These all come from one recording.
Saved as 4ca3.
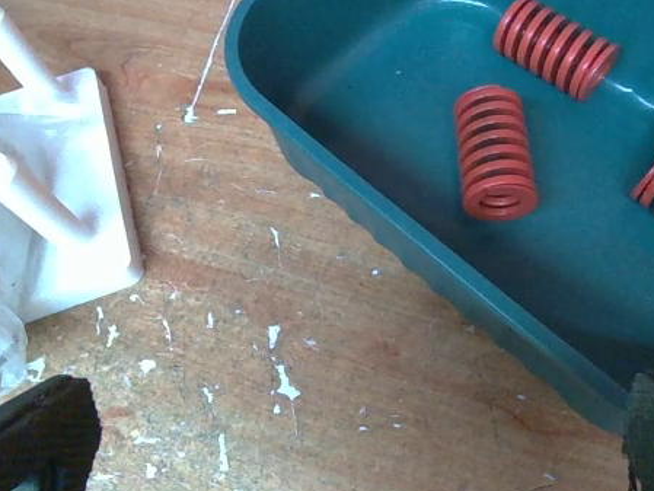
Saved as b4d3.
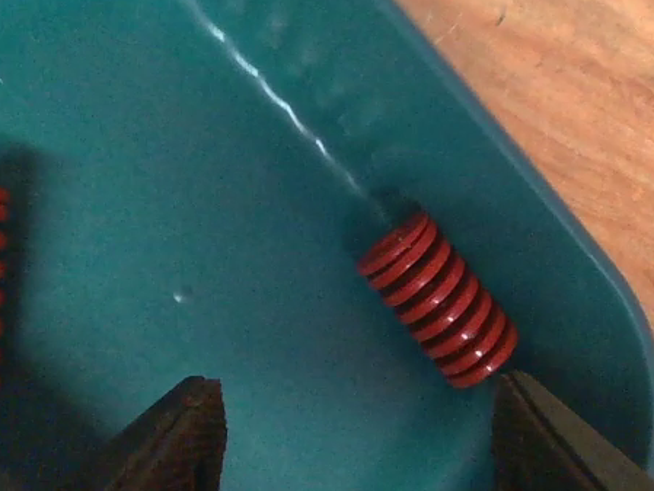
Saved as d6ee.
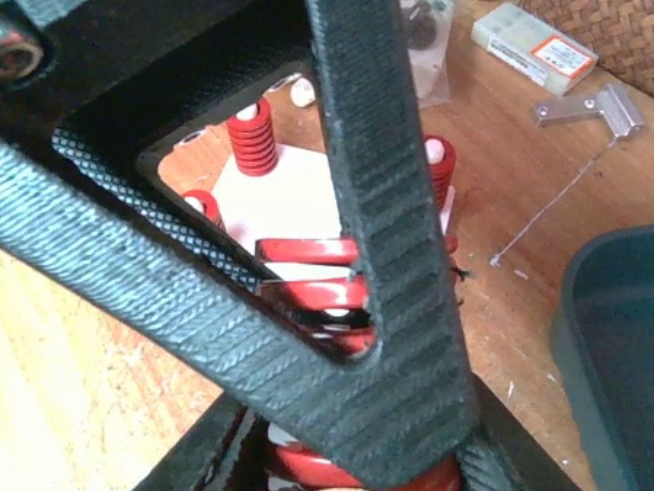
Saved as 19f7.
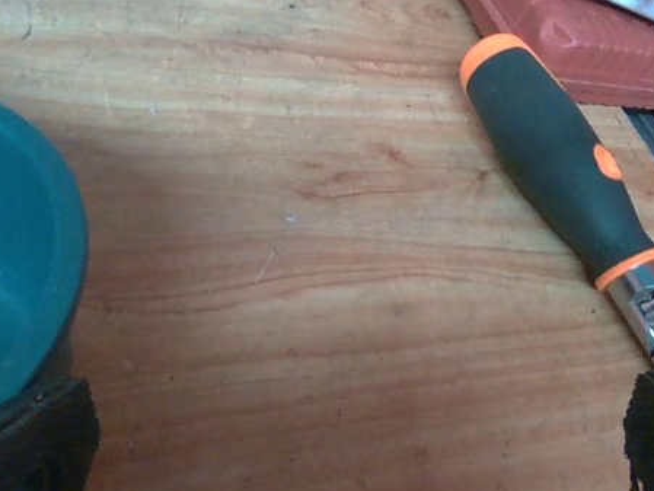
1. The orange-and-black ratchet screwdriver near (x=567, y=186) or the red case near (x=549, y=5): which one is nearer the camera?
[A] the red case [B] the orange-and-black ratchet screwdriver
B
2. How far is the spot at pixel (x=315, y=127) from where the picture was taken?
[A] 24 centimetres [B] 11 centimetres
A
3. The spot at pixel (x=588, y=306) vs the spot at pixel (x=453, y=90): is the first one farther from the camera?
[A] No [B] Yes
A
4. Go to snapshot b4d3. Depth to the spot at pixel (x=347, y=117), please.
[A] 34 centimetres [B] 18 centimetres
B
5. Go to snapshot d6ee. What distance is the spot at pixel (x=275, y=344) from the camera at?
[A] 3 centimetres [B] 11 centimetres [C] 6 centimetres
C
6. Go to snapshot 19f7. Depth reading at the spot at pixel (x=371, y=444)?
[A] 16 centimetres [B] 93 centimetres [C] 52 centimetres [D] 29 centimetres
A
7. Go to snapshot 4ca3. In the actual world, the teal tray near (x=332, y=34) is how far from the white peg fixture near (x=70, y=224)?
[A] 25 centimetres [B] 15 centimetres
B
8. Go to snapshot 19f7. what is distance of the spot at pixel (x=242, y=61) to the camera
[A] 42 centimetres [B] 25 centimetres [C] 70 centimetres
B
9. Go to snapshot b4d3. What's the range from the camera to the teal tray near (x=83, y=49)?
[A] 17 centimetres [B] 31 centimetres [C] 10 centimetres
A
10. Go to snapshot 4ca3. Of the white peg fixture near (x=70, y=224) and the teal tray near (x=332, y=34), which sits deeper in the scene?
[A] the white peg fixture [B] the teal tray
B
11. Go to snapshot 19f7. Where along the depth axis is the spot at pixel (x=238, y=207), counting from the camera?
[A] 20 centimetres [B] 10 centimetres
A
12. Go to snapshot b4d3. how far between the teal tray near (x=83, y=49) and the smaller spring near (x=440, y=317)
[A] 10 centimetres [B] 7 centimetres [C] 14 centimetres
C
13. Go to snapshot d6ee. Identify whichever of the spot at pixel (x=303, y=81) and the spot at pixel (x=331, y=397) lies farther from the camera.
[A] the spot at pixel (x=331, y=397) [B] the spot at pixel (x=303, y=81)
B
